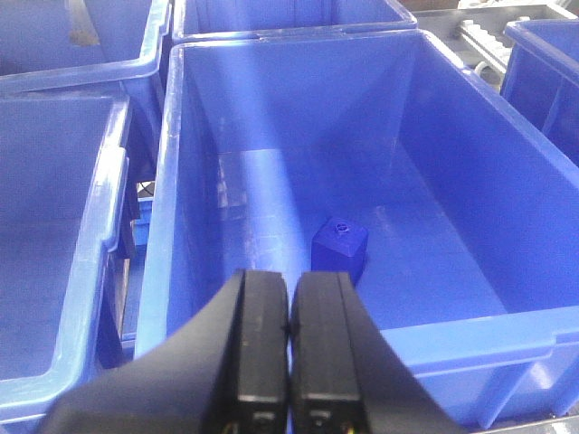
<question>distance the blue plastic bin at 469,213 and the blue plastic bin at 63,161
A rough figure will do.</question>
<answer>0.47 metres</answer>
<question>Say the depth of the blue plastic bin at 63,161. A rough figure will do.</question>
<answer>0.52 metres</answer>
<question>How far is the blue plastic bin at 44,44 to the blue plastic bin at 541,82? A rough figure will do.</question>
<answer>0.75 metres</answer>
